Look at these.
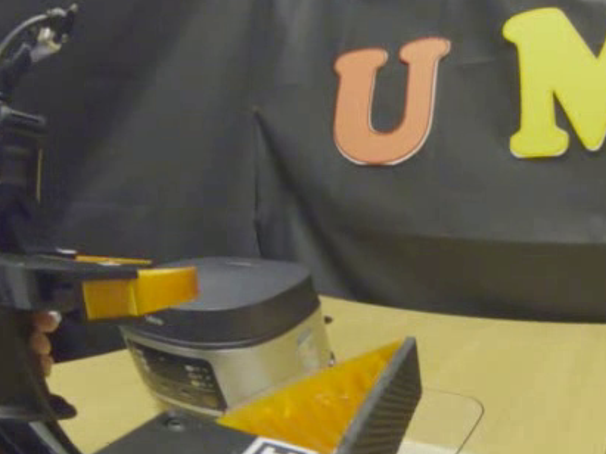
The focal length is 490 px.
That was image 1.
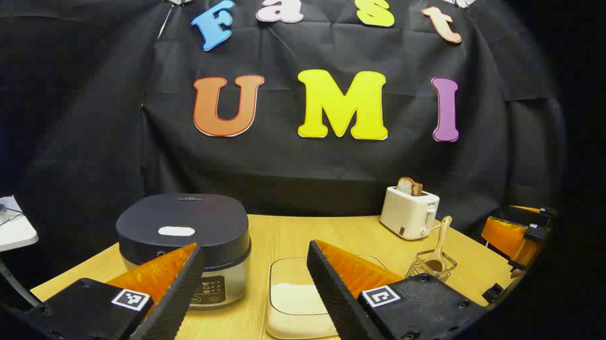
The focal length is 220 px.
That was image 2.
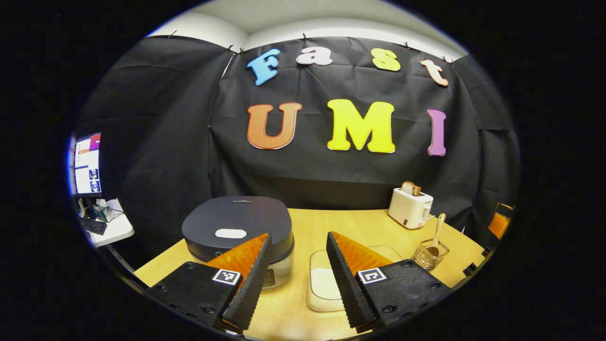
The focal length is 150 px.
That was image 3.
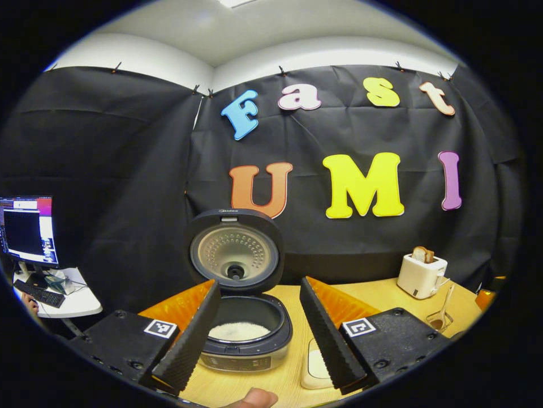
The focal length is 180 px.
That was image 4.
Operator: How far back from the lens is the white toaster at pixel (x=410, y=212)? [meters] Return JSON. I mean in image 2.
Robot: {"result_m": 0.551}
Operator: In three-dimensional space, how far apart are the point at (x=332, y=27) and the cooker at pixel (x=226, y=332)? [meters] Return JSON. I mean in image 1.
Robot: {"result_m": 1.048}
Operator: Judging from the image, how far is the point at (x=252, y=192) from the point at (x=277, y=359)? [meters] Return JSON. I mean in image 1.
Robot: {"result_m": 0.936}
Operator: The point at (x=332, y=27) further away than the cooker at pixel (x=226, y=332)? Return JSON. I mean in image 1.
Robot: {"result": true}
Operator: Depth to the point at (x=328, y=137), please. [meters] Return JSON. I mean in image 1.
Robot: {"result_m": 1.194}
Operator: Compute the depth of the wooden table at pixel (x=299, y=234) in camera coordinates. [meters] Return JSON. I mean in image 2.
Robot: {"result_m": 0.631}
